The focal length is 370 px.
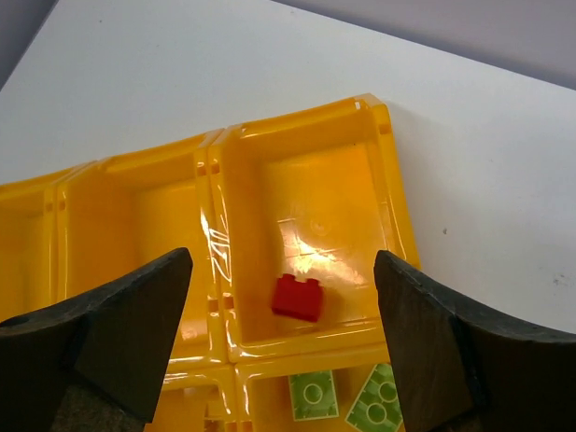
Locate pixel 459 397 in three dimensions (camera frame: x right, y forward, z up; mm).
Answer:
(34, 72, -36)

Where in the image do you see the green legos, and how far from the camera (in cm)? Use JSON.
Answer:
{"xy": [315, 395], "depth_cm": 24.6}

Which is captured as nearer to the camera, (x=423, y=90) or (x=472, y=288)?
(x=472, y=288)

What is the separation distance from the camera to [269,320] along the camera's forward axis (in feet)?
0.846

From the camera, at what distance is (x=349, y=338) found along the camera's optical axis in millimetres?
199

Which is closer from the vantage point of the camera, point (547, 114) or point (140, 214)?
point (547, 114)

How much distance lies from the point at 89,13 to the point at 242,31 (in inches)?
7.39

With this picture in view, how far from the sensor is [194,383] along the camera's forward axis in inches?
8.37

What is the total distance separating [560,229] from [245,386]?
0.784 ft

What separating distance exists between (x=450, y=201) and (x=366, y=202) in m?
0.063

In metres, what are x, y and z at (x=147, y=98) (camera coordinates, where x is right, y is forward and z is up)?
(-0.137, 0.359, 0.115)

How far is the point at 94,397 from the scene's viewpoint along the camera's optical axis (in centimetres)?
8.3

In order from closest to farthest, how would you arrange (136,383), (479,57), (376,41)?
(136,383), (479,57), (376,41)

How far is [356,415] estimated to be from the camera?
0.241 m

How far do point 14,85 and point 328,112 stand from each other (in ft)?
1.195

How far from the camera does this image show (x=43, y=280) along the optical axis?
251 mm

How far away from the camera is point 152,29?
1.234ft

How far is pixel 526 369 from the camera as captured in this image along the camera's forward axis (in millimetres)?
51
